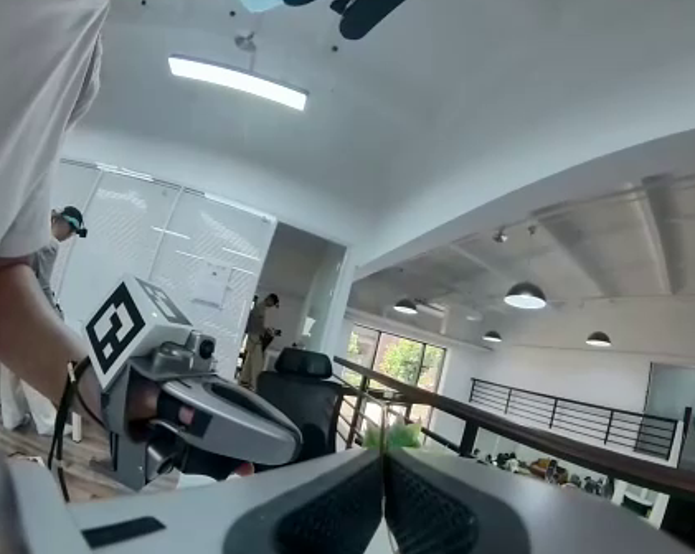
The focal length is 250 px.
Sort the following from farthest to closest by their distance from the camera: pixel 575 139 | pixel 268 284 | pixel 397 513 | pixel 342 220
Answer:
1. pixel 268 284
2. pixel 342 220
3. pixel 575 139
4. pixel 397 513

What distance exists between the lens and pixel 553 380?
3.570 metres

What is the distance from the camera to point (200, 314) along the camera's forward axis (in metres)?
2.379

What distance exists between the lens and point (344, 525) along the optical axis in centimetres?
6.3

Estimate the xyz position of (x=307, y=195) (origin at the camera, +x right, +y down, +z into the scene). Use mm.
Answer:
(-474, -966, 2941)

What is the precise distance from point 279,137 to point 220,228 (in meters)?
1.173

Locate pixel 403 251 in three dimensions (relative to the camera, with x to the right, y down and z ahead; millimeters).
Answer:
(481, -229, 2126)

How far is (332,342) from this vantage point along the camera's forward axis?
110.41 inches

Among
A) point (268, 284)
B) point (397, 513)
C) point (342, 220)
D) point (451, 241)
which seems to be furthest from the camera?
point (268, 284)

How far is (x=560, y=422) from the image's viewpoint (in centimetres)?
313.1

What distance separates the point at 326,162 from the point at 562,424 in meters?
5.914

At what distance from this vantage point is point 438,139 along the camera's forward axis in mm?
2240

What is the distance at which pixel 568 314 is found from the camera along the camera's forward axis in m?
3.735

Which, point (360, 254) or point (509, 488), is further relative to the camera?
point (360, 254)

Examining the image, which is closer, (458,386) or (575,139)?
(575,139)

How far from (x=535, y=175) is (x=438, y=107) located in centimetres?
140.0

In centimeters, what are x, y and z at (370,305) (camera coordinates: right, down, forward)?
(44.0, 55.3, 474.8)

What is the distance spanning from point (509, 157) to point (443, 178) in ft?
2.141

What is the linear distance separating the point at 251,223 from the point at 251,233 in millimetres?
112

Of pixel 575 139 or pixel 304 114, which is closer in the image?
pixel 575 139

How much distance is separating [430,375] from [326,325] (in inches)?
129.31

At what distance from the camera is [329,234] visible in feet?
9.706

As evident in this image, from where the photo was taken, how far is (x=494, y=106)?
62.56 inches
